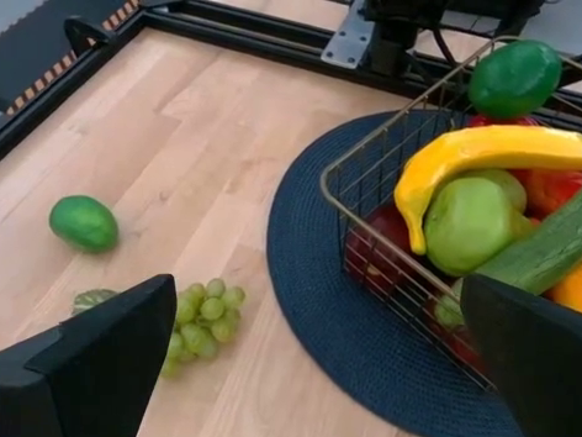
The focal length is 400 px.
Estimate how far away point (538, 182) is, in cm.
35.2
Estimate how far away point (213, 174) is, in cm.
44.4
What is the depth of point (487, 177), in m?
0.331
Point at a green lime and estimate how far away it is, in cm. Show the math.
Pixel: (84, 226)
Endpoints: (55, 203), (116, 244)
Span in the image = √((116 − 55)² + (244 − 203)²) = 73 px
Physical span ≈ 6.5 cm
Distance from the camera = focal length × physical span / span in the image = 400 × 6.5 / 73 = 35.6 cm
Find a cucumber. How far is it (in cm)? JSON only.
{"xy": [577, 230], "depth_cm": 25.2}
